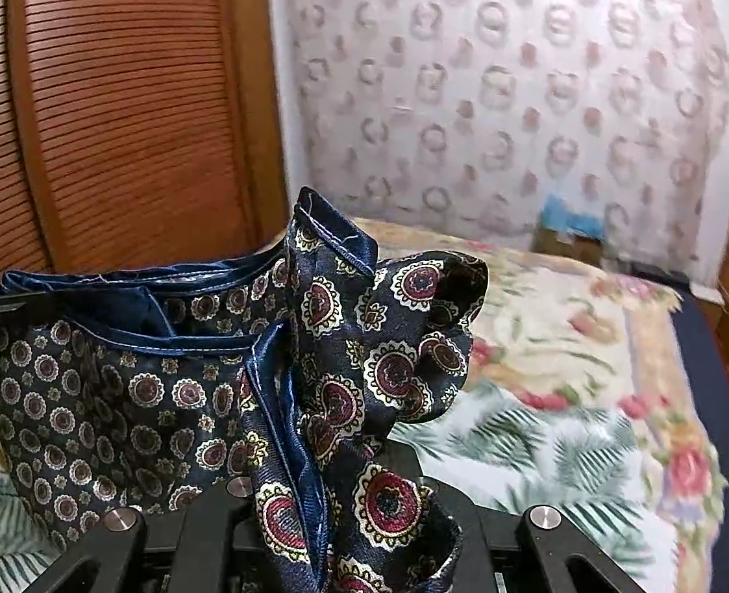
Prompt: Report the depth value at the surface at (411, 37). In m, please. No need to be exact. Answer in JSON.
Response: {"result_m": 1.7}

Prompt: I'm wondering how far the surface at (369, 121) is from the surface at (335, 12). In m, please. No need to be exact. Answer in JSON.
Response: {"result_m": 0.7}

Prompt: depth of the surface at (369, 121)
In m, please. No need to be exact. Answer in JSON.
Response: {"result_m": 2.1}

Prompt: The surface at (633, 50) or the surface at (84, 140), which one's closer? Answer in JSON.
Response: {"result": "surface at (84, 140)"}

